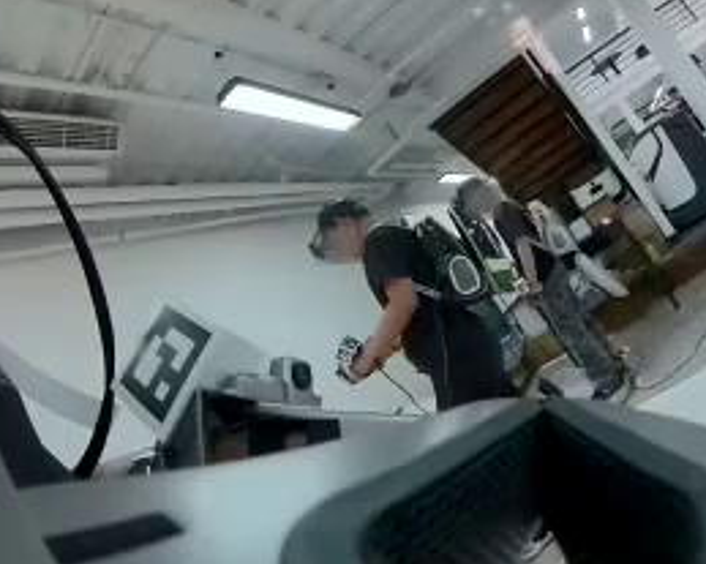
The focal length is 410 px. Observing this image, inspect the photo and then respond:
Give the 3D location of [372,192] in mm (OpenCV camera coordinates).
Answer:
(166, -902, 4264)

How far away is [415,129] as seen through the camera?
142.42 inches

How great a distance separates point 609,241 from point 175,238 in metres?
3.100

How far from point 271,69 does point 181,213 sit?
121.0 cm

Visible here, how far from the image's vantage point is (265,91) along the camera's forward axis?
215.0 centimetres

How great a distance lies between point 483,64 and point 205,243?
264.8 cm

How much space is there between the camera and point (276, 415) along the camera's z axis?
0.691ft

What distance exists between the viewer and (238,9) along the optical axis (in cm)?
192.4

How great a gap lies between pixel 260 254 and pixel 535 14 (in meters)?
3.040

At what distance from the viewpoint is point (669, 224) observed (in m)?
2.689

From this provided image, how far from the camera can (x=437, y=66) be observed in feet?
10.630

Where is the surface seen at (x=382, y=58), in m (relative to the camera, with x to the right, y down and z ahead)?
(0.123, -1.618, 2.836)

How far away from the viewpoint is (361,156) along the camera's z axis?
4.128 meters

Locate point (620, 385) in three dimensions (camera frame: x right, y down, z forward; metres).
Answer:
(1.428, 0.658, 1.999)

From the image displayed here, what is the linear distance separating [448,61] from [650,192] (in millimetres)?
2162

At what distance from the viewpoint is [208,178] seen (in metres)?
3.369

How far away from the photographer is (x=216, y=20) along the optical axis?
184.0 cm
